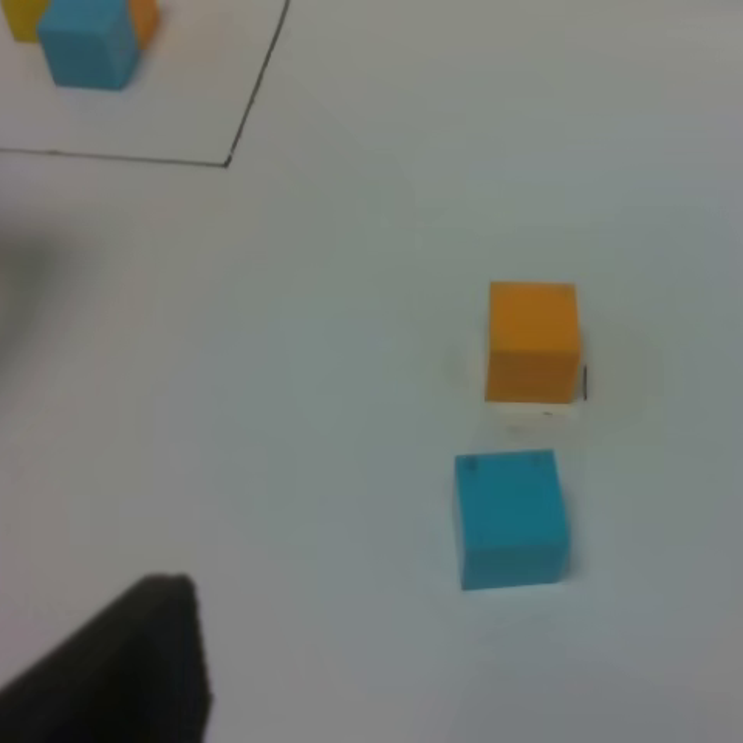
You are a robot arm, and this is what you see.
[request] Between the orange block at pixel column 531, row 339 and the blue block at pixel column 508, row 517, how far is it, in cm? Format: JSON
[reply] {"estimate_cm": 9}
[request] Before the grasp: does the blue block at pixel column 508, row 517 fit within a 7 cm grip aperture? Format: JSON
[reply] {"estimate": true}
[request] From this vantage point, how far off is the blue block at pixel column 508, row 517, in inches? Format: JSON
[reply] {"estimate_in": 14}
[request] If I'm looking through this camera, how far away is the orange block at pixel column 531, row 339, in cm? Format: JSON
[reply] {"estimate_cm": 41}
